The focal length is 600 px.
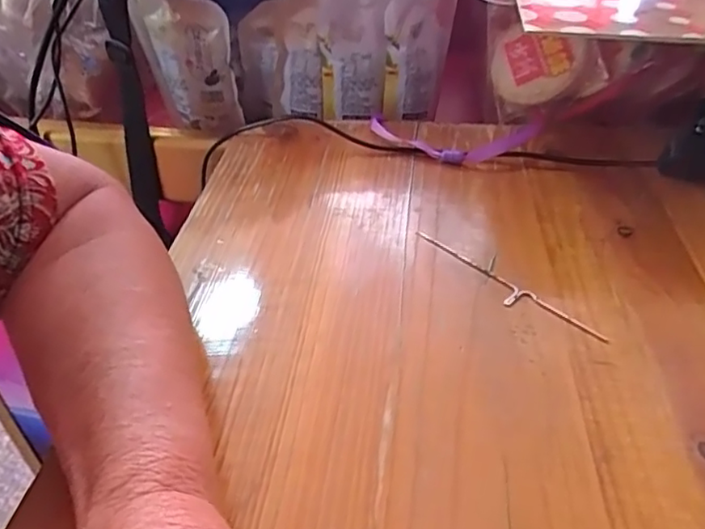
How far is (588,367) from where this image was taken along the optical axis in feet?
0.89

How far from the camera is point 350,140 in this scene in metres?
0.44

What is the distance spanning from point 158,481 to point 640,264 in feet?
0.90

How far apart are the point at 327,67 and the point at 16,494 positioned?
3.112 feet

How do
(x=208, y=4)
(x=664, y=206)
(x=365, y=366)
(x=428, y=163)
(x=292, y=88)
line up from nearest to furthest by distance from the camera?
(x=365, y=366)
(x=664, y=206)
(x=428, y=163)
(x=208, y=4)
(x=292, y=88)

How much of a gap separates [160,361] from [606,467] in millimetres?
176

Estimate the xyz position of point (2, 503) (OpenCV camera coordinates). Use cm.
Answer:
(-59.9, 40.8, 105.0)

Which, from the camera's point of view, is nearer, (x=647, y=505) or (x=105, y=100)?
(x=647, y=505)

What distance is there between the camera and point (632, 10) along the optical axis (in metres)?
0.67

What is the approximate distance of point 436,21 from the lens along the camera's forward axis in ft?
1.72

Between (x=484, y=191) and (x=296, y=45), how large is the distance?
231 millimetres

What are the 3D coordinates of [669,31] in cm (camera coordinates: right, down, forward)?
(18.7, -13.7, 34.3)

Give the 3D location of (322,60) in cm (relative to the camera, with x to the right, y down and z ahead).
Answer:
(-2.6, -17.7, 51.4)

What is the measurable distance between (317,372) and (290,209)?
14.0 cm

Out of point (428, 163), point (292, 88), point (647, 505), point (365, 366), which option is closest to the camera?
point (647, 505)

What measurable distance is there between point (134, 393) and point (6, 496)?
106.7 centimetres

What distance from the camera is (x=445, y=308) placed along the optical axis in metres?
0.31

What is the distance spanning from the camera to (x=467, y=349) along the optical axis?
0.925 feet

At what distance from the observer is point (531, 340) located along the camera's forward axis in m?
0.29

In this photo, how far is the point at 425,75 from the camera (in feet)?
1.74

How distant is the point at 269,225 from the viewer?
1.224 feet

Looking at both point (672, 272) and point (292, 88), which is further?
point (292, 88)

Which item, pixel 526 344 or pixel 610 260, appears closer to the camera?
pixel 526 344
